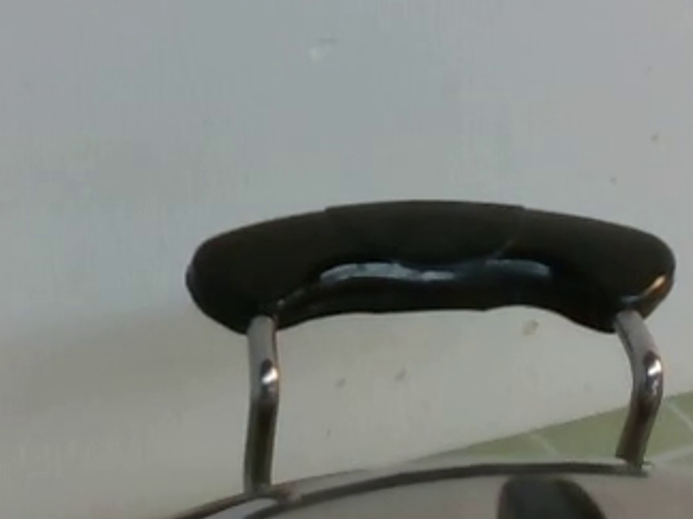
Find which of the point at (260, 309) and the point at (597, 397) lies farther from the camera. the point at (597, 397)
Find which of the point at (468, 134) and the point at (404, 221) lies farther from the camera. the point at (468, 134)
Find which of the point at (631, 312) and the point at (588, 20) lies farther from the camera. the point at (588, 20)
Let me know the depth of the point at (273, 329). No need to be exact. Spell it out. two hundred fourteen millimetres
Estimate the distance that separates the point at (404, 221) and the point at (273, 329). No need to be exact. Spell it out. thirty-one millimetres
